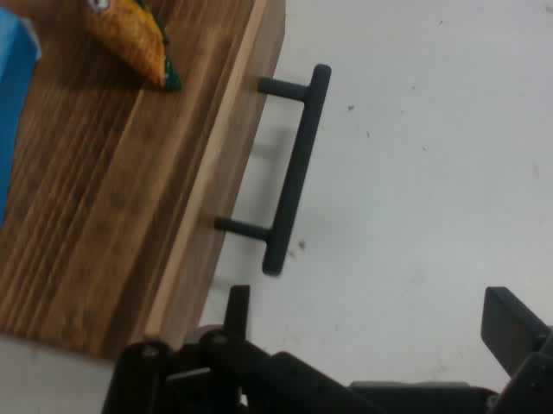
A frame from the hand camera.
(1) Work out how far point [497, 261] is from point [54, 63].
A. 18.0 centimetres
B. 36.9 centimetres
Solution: B. 36.9 centimetres
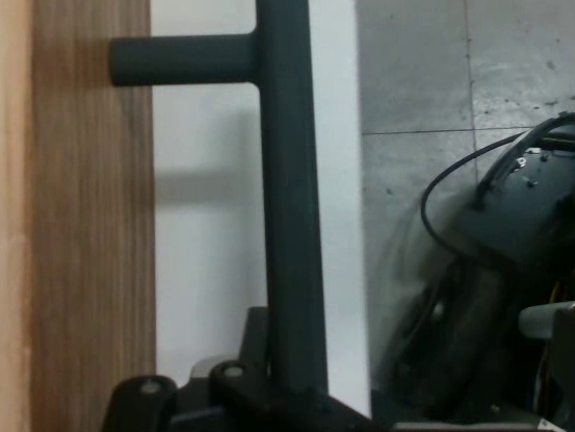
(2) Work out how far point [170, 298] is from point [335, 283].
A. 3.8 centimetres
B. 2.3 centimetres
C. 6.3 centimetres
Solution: C. 6.3 centimetres
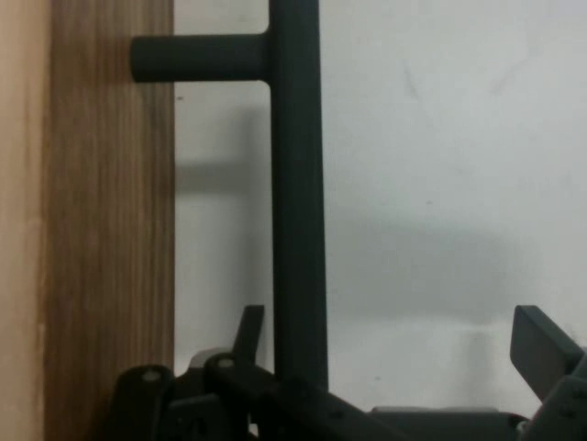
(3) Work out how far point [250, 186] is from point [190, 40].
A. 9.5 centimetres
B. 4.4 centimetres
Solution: A. 9.5 centimetres
